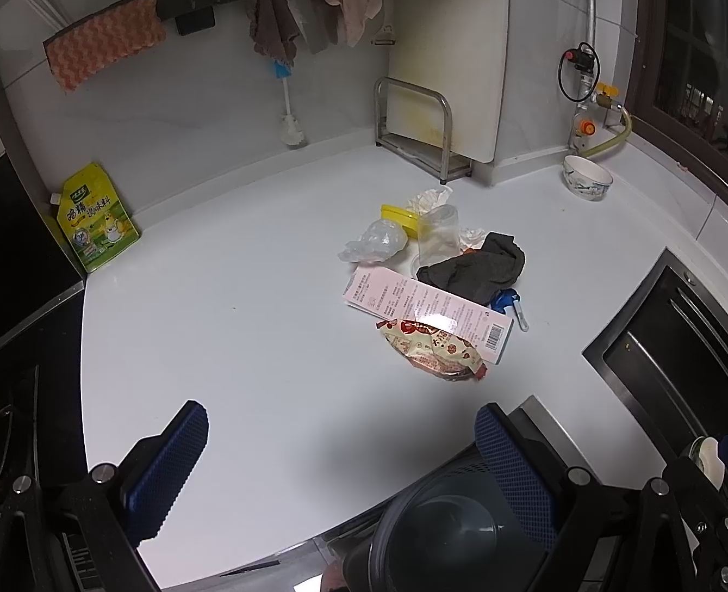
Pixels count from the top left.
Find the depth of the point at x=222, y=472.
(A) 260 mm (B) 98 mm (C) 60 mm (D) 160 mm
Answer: (A)
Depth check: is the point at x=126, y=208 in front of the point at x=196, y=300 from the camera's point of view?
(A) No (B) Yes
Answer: (A)
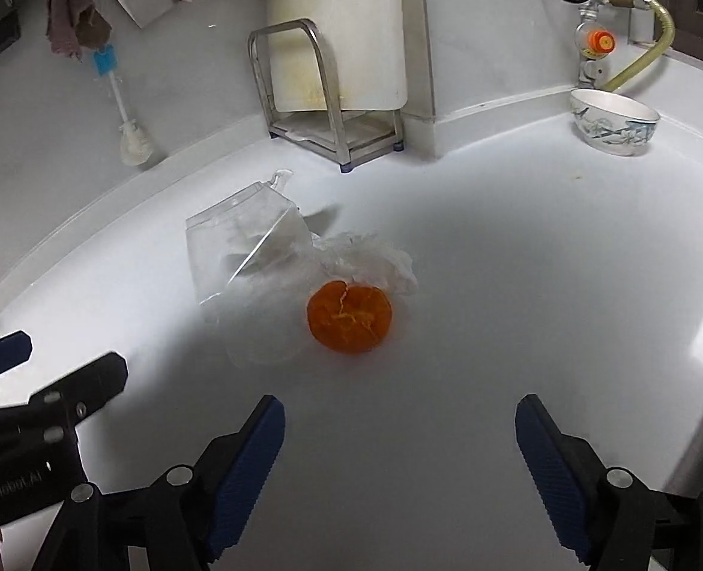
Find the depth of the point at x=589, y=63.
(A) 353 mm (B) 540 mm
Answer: (A)
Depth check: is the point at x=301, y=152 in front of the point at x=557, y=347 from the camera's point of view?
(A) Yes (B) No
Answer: (B)
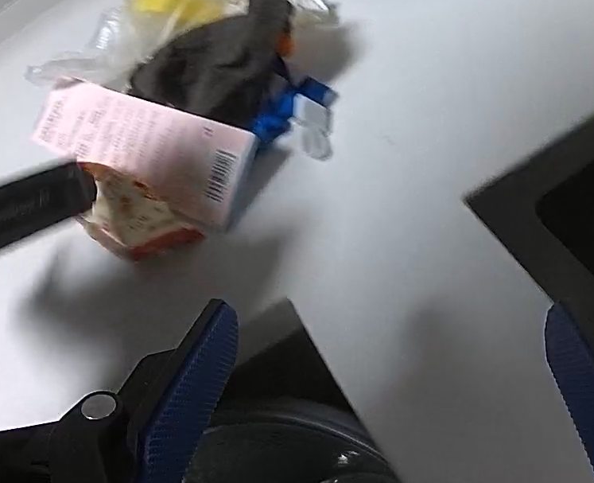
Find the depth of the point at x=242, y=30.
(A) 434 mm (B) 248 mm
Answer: (B)
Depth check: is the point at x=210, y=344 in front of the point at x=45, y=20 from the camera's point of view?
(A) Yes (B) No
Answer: (A)
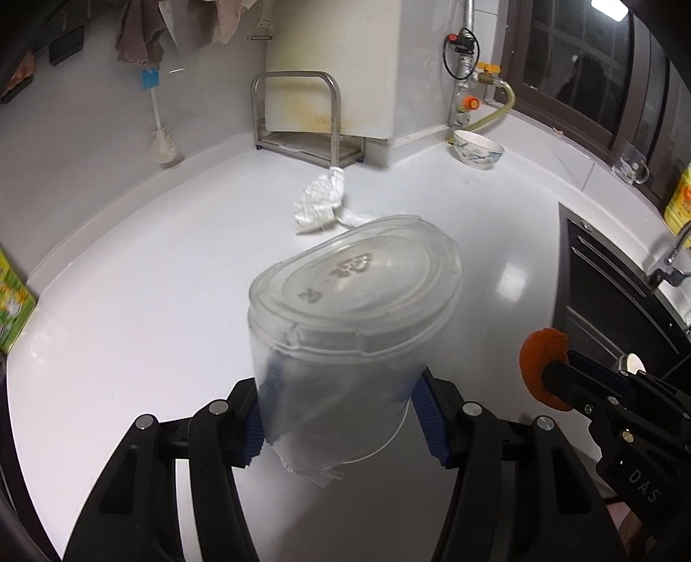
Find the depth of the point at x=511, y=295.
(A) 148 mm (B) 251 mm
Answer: (B)
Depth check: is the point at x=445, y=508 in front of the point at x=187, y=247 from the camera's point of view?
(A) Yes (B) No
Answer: (A)
